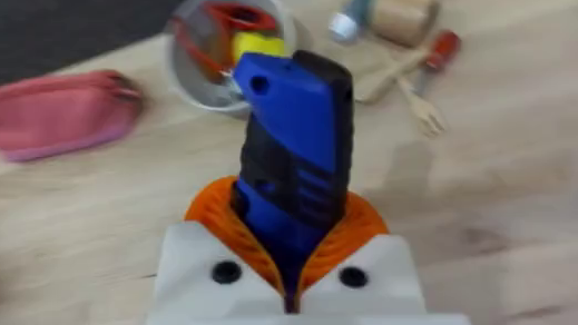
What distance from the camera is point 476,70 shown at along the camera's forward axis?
1.485 ft

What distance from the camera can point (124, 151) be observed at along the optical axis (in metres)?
0.535

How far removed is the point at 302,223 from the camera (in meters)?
0.167

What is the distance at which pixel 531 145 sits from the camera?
1.383 ft

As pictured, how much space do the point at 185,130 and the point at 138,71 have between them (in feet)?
0.389

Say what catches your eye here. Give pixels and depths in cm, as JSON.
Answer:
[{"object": "screwdriver", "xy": [295, 148], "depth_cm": 15.9}, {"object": "bowl", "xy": [225, 39], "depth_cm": 47.4}, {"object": "pouch", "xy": [47, 112], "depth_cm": 49.7}, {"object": "small wooden fork", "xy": [421, 105], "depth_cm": 45.2}]

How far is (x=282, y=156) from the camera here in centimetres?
16.2

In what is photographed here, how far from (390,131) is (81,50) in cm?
131.8

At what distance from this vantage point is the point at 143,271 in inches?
19.32

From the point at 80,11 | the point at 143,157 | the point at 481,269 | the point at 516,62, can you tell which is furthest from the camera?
the point at 80,11

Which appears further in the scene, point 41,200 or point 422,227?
point 41,200

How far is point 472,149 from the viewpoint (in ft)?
1.424

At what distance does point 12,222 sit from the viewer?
0.554 meters

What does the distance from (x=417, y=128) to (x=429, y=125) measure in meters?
0.013

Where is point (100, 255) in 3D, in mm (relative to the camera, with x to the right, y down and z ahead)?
(-238, 118, 509)

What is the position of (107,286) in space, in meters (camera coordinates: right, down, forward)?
(-0.224, 0.153, 0.497)

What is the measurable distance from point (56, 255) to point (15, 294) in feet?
0.251

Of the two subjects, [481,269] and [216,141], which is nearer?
[481,269]
